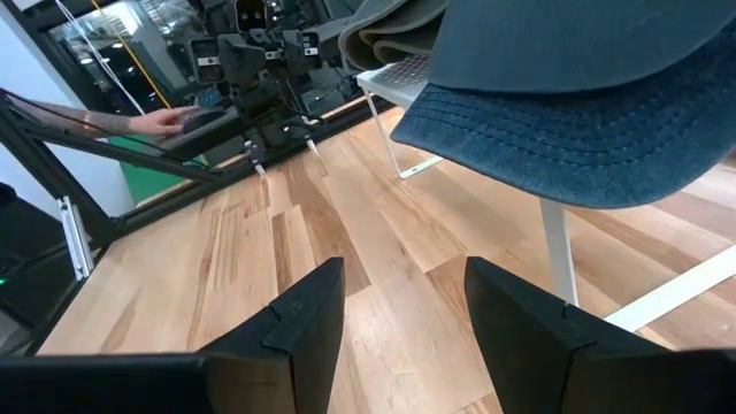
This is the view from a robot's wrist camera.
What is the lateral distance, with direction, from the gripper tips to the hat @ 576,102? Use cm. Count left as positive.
-7.0
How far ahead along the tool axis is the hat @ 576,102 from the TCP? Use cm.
5.7
